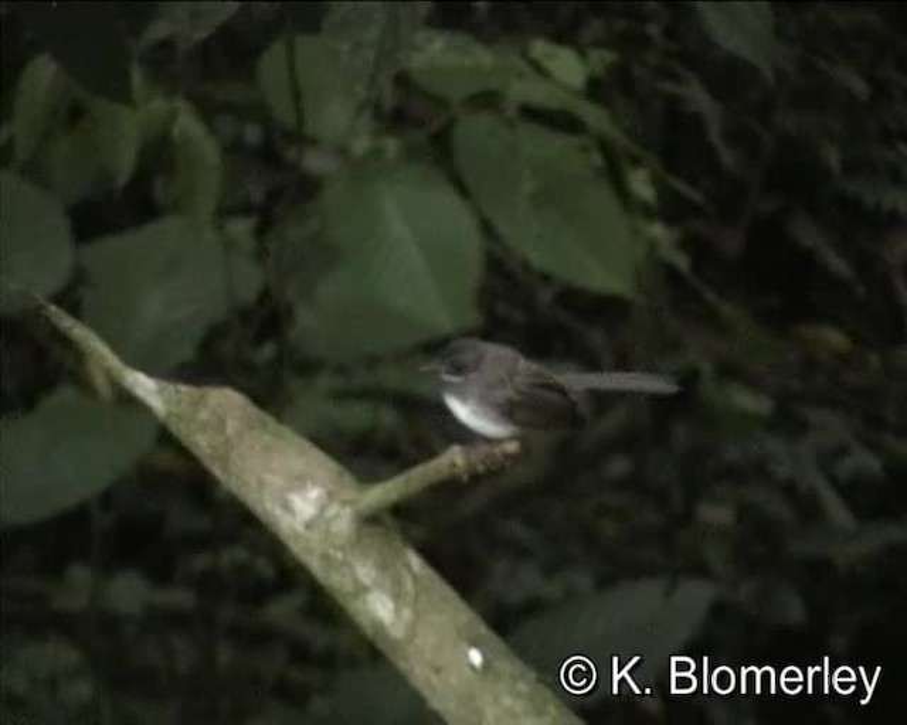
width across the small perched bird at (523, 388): 0.05 m.
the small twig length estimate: 0.11 m.
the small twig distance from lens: 1.96 m.
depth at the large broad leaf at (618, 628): 2.10 m.
